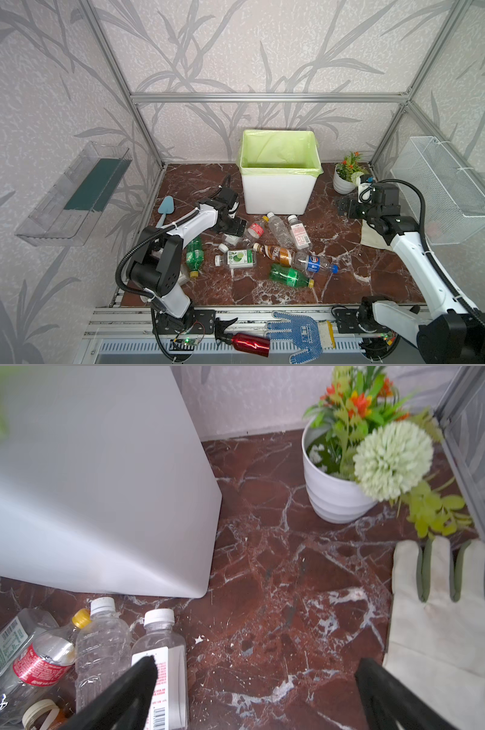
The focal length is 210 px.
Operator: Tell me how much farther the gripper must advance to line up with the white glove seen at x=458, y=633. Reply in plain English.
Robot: The along-axis distance from the fingertips to the white glove seen at x=458, y=633 works out to 4.3 inches.
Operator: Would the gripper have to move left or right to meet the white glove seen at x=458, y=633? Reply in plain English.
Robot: Relative to the end effector, the white glove seen at x=458, y=633 falls on the right.
